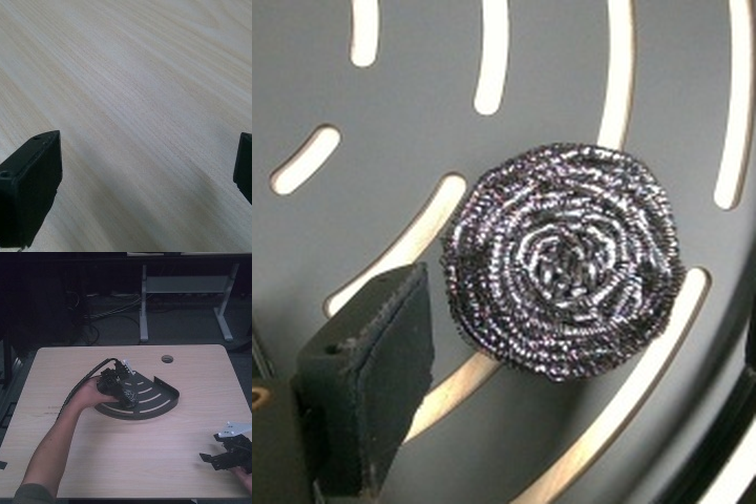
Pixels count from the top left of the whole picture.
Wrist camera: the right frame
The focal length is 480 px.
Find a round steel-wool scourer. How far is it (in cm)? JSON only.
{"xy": [563, 260], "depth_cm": 10.6}
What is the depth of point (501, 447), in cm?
14.3
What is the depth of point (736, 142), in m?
0.15
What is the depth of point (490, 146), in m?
0.15
